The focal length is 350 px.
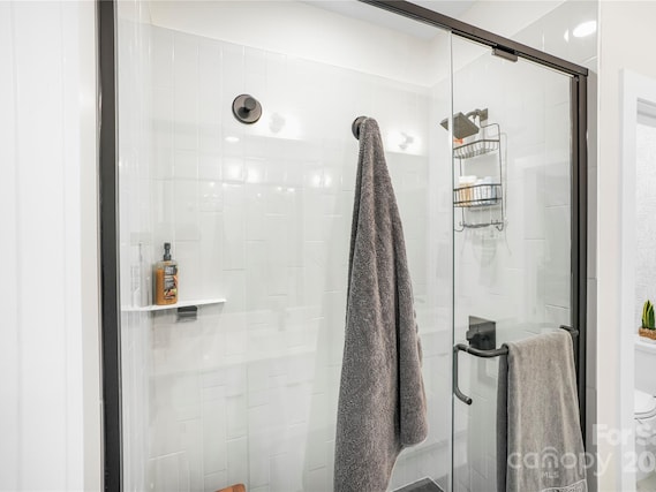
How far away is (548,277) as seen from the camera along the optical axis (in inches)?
43.8

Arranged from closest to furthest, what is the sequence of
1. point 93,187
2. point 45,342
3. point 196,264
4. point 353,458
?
point 45,342
point 93,187
point 353,458
point 196,264

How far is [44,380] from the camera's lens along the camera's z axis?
376 millimetres

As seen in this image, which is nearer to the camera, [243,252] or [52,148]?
[52,148]

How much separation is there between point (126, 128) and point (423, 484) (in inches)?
48.0

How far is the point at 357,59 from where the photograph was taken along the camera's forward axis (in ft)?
3.51

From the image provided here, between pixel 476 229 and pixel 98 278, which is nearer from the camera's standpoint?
pixel 98 278

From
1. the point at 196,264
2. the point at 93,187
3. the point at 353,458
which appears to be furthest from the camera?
the point at 196,264

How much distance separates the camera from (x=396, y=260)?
88 centimetres

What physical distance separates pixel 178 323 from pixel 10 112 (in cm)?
72

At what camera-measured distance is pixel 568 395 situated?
3.36ft

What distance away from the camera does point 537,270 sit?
43.4 inches

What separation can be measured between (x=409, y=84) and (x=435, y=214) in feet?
1.31

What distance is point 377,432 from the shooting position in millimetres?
827

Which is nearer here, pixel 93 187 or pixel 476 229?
pixel 93 187

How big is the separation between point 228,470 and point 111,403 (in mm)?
641

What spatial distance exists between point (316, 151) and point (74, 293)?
78 centimetres

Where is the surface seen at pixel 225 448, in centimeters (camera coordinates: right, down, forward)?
(-29, 58, 102)

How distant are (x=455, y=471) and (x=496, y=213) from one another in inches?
30.8

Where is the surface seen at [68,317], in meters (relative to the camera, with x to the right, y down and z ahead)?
(-0.28, 0.08, 0.39)

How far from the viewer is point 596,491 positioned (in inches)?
42.9

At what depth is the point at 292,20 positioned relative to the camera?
40.4 inches

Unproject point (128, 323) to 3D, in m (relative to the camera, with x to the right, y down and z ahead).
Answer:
(-0.33, 0.13, 0.61)
